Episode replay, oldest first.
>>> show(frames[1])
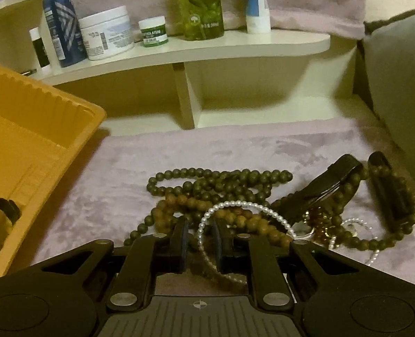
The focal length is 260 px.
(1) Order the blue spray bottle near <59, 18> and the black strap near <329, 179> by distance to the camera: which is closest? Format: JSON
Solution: {"answer": "black strap"}
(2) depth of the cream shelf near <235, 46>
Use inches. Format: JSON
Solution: {"answer_in": 9.1}
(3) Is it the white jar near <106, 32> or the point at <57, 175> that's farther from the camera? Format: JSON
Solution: {"answer": "white jar near <106, 32>"}
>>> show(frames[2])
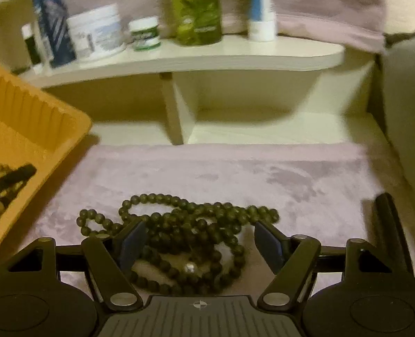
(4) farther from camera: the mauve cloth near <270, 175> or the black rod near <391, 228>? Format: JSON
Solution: {"answer": "mauve cloth"}
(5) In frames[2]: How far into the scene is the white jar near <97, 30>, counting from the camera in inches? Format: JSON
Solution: {"answer_in": 9.0}
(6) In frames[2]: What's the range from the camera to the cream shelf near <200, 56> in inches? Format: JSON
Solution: {"answer_in": 8.2}
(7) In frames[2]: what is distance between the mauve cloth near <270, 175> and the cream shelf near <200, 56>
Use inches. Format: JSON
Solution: {"answer_in": 4.6}
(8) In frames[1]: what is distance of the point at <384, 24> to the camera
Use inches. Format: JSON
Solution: {"answer_in": 9.1}
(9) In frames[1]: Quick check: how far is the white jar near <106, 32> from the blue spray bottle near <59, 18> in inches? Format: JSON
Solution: {"answer_in": 3.0}
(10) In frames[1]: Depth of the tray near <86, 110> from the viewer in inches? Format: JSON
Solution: {"answer_in": 10.9}
